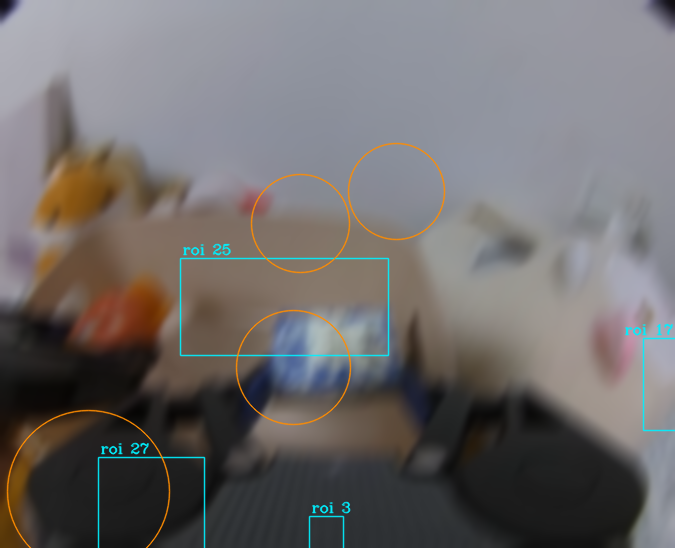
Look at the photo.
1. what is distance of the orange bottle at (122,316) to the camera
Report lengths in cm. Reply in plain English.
Roughly 17.8cm from the viewpoint.
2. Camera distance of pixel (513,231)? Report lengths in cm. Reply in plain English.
It's 26.0cm away.
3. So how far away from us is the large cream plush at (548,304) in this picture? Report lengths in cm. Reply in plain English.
I'd estimate 16.9cm.
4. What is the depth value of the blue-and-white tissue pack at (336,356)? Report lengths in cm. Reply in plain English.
13.3cm.
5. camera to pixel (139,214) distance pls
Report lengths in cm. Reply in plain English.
23.2cm.
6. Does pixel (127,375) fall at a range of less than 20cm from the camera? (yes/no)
Yes.
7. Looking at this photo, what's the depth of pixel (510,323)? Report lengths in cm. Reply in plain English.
It's about 17.7cm away.
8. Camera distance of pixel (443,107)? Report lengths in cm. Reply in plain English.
The depth is 28.2cm.
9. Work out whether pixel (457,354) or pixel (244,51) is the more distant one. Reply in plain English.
Pixel (244,51), I'd say.
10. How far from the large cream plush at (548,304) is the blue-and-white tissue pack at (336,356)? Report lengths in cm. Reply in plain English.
roughly 14.2cm
